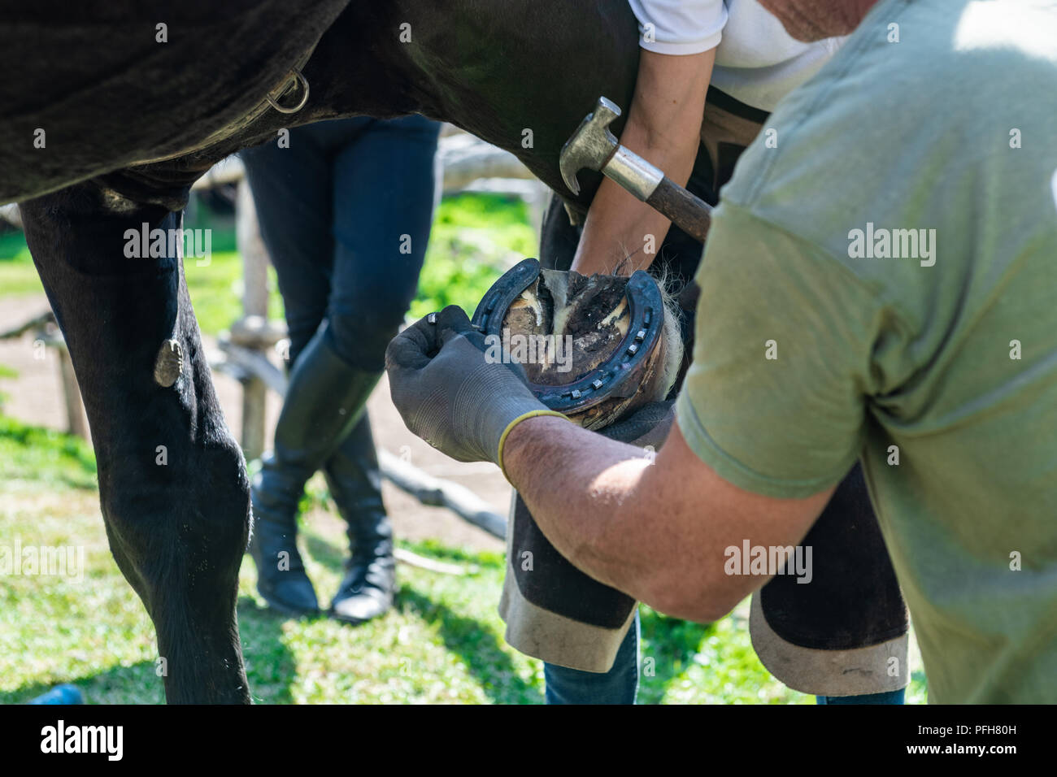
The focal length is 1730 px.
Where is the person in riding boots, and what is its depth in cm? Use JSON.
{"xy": [335, 335], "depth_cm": 253.3}
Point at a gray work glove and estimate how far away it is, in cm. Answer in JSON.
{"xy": [455, 387], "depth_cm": 154.8}
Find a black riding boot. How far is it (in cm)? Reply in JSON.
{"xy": [296, 462], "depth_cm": 264.2}
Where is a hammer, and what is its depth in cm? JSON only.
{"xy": [630, 171], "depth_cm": 173.7}
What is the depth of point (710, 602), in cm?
140.7
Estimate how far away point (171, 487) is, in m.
1.81
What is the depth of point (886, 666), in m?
1.90
